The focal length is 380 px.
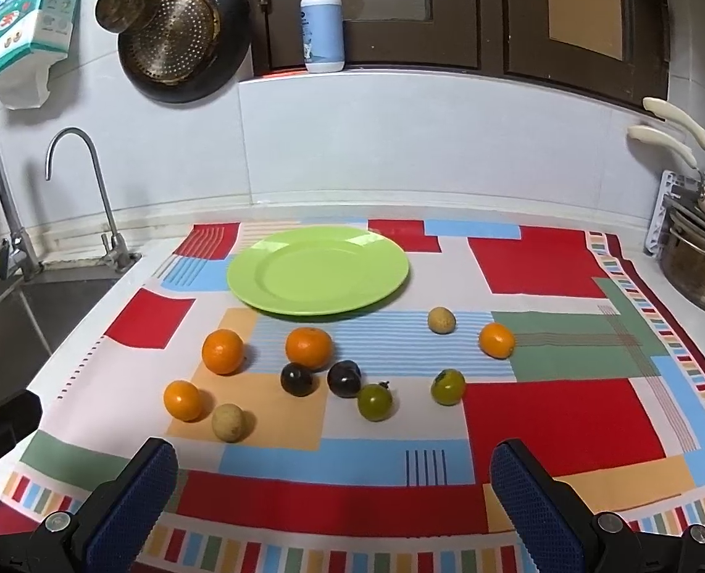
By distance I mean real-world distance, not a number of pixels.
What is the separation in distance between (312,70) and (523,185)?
0.369 metres

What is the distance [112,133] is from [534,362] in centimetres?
71.1

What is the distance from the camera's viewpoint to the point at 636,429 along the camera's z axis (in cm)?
24.8

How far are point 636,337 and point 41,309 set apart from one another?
2.840ft

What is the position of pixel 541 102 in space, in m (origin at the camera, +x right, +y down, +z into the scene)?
(0.287, -0.285, 0.479)

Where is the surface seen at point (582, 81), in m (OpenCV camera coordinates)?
(0.396, -0.365, 0.499)

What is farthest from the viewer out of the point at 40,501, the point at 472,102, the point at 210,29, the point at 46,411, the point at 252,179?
the point at 252,179

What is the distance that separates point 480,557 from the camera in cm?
17.8

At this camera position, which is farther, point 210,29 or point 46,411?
point 210,29

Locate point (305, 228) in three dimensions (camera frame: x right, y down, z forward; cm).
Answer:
(-6.8, -8.6, 55.1)

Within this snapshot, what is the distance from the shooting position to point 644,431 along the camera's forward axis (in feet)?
0.802

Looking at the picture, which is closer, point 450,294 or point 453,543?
point 453,543

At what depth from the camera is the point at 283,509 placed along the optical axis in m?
0.214

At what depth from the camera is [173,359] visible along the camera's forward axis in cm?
34.1

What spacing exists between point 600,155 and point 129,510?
2.282 ft

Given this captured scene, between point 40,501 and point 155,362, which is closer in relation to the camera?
point 40,501

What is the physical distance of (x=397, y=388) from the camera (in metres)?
0.308

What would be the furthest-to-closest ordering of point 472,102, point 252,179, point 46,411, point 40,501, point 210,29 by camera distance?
point 252,179, point 472,102, point 210,29, point 46,411, point 40,501

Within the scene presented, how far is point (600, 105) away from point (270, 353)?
0.605 meters

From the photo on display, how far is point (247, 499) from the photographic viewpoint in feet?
0.718

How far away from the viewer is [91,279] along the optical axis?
0.542 meters

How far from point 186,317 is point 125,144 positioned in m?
0.378

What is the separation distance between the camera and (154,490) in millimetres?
80
